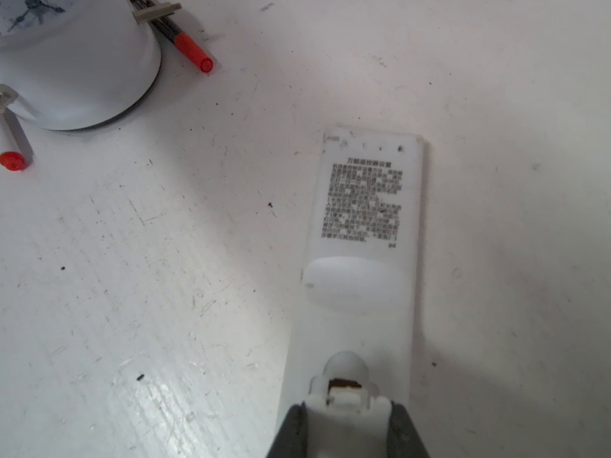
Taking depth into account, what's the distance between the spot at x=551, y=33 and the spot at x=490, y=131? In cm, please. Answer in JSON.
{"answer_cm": 8.2}
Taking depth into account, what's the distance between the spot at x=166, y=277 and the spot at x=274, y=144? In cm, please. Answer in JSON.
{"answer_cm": 8.3}
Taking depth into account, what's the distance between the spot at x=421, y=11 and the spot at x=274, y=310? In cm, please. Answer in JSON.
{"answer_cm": 19.3}
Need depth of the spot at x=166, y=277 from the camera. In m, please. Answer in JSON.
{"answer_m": 0.158}
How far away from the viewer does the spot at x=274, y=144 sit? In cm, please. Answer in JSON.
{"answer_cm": 17.5}
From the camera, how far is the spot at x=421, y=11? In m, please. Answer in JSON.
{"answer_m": 0.195}
